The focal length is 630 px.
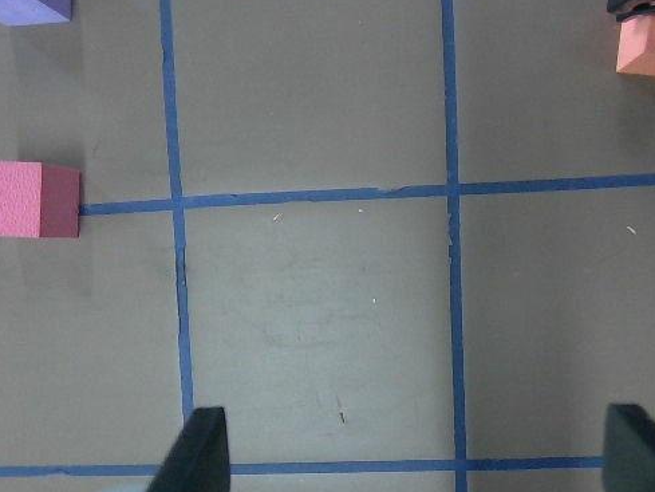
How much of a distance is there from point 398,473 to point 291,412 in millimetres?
107

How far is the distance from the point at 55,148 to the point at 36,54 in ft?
0.270

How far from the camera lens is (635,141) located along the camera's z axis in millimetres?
502

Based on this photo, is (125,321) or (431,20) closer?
(431,20)

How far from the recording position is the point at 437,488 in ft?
1.740

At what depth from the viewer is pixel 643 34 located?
0.449 m

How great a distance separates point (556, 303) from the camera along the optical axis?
51.3 cm

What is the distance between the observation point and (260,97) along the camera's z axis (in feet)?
1.775

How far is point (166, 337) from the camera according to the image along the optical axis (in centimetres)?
55.8

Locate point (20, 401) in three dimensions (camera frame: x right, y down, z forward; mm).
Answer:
(-274, 140, 577)

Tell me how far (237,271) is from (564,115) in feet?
0.999

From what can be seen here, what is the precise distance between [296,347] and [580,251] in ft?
0.833

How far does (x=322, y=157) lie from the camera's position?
1.757 ft

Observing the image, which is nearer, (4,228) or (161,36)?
(4,228)

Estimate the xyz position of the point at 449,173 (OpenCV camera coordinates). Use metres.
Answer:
(0.102, -0.061, 0.522)

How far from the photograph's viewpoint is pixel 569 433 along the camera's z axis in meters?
0.514

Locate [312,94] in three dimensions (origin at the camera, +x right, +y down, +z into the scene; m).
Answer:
(-0.012, -0.128, 0.535)

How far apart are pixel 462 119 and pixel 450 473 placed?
30.2 cm

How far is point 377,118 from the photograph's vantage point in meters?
0.529

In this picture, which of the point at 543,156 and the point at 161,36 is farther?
the point at 161,36

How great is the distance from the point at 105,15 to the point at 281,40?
0.155 m
